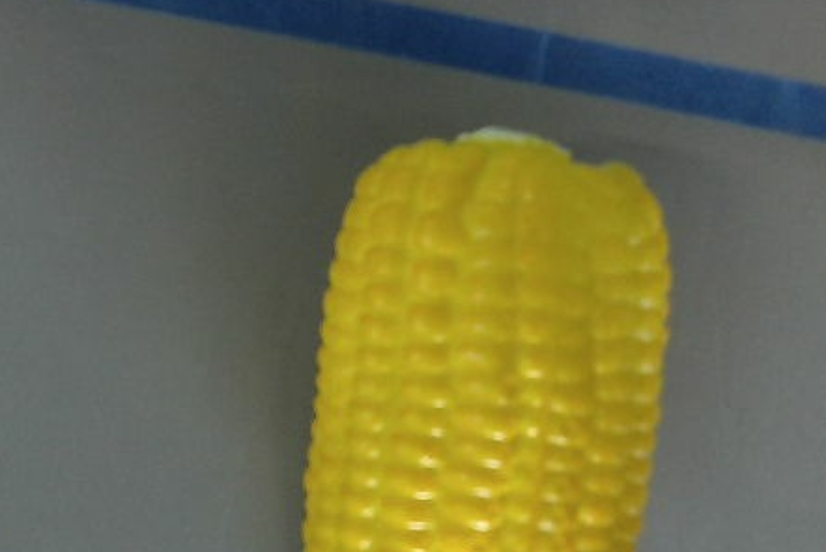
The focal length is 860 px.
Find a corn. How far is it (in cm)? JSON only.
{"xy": [494, 326], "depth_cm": 11.7}
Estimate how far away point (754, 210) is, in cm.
15.7
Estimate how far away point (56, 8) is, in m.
0.15
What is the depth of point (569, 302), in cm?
11.7
